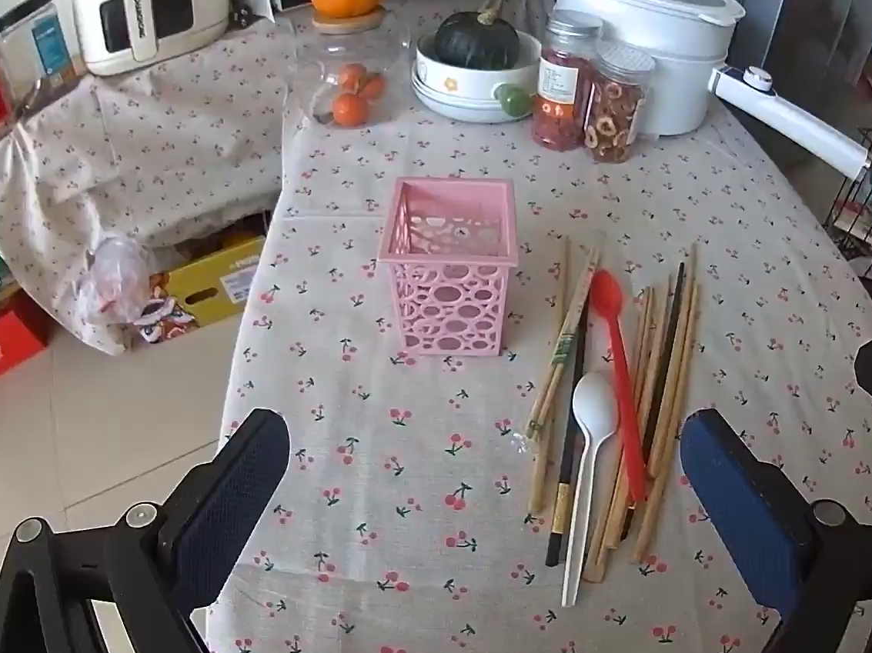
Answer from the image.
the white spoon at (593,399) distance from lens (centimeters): 29.4
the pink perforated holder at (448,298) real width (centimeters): 7.1
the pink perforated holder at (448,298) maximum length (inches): 4.7
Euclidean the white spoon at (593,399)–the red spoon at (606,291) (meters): 0.105
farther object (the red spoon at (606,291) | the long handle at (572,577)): red spoon
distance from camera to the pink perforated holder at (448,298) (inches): 11.2
